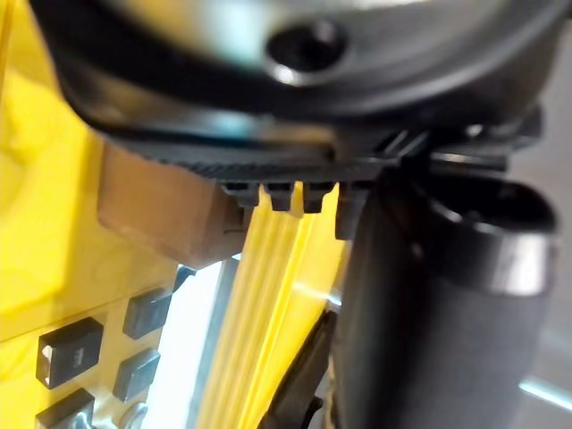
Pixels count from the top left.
the surface at column 191, row 197 camera depth	48.1 cm
the surface at column 445, row 116 observed depth	4.7 cm
estimated depth of the surface at column 189, row 16	3.8 cm
the surface at column 99, row 255/the surface at column 135, row 18 closer to camera	the surface at column 135, row 18
the surface at column 71, row 331 observed depth	64.1 cm
estimated 3D distance, the surface at column 71, row 331 to the surface at column 189, row 16	84.9 cm
spatial distance the surface at column 99, row 255 to the surface at column 191, row 197	36.5 cm
the surface at column 108, row 255 depth from viewpoint	67.9 cm
